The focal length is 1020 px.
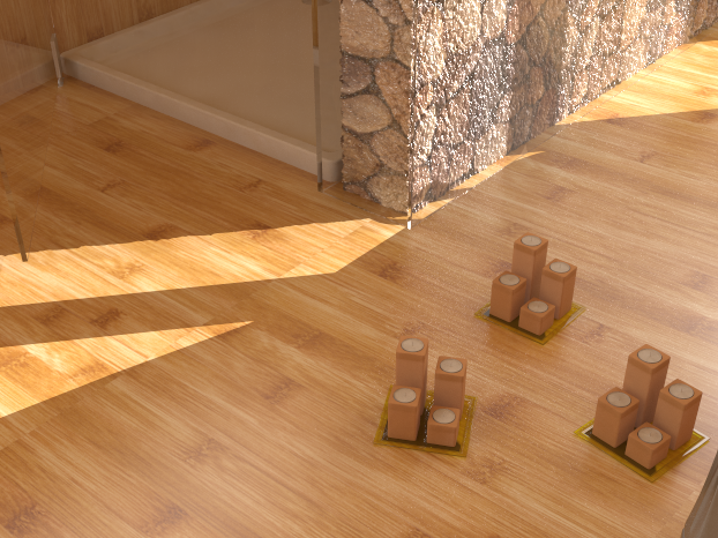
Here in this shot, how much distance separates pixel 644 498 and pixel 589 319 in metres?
0.43

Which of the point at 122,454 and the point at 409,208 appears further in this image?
the point at 409,208

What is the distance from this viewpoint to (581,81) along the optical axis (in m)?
2.42

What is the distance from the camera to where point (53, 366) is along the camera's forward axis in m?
1.71

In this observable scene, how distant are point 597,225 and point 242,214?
715mm

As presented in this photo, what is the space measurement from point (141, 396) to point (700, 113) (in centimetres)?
154

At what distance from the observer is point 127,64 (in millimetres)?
2782

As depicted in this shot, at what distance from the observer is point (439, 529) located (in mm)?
1408

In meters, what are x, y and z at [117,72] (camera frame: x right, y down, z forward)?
(-0.63, -0.51, 2.65)

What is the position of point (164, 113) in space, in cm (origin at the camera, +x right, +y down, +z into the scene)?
(-48, -39, 255)

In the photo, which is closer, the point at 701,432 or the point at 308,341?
the point at 701,432

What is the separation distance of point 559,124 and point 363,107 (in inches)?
23.6

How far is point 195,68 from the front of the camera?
274 cm

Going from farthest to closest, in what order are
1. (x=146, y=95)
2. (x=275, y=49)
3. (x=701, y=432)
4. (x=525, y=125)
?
(x=275, y=49), (x=146, y=95), (x=525, y=125), (x=701, y=432)

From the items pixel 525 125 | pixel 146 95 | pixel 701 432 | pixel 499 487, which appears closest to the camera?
pixel 499 487

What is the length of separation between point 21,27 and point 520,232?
1.14 metres

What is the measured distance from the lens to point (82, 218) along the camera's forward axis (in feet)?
6.97

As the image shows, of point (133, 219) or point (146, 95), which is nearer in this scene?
point (133, 219)

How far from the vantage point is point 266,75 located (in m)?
2.70

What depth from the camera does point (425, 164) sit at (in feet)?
6.66

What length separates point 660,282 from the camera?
1.91m

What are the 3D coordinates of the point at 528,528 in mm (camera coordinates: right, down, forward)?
(233, 357, 1411)

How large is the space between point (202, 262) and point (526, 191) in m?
0.71
